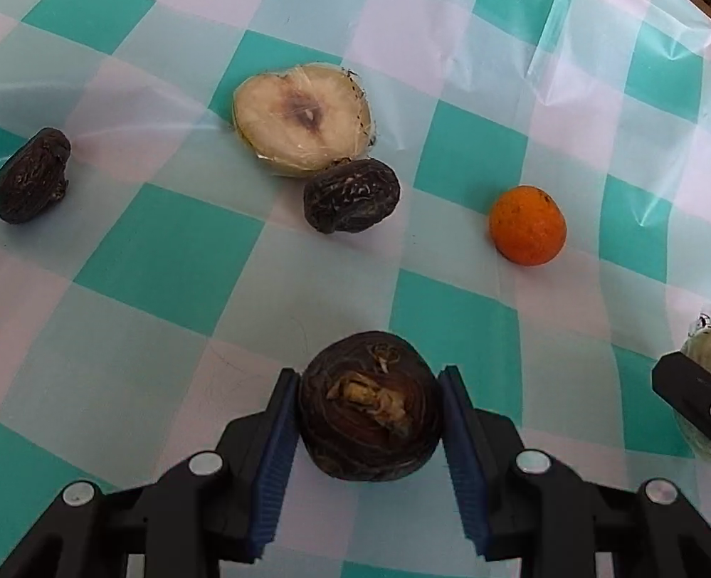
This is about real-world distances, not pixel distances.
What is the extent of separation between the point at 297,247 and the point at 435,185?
3.46 inches

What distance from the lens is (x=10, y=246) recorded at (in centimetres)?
13.3

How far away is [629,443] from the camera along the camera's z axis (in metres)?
0.157

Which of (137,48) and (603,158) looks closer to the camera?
(137,48)

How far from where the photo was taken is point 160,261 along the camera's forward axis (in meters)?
0.151

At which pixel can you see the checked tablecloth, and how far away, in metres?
(146, 261), 0.150 metres

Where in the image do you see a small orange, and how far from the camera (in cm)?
(527, 226), 18.7 cm

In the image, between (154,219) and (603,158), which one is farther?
(603,158)

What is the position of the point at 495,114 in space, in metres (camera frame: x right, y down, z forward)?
(0.079, -0.099, 0.227)

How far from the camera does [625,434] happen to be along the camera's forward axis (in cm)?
15.9

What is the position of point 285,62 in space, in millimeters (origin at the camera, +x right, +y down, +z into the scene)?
(-38, -119, 209)

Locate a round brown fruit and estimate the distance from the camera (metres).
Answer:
[369,411], 0.104 metres

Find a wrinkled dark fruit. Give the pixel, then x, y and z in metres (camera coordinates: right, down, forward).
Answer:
[30,176], at (-0.119, -0.040, 0.125)

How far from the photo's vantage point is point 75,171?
6.38 inches

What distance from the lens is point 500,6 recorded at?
20.6 centimetres

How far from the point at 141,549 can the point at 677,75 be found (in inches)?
13.80

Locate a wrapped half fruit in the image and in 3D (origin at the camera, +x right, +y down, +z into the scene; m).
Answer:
[303,119], at (-0.024, -0.075, 0.184)

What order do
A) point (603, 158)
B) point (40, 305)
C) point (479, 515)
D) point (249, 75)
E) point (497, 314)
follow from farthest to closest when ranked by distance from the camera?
point (603, 158)
point (249, 75)
point (497, 314)
point (40, 305)
point (479, 515)

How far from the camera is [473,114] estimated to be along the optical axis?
0.741 feet

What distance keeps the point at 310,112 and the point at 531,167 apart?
0.419 feet

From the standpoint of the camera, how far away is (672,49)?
0.671 feet

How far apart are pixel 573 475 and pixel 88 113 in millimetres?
223
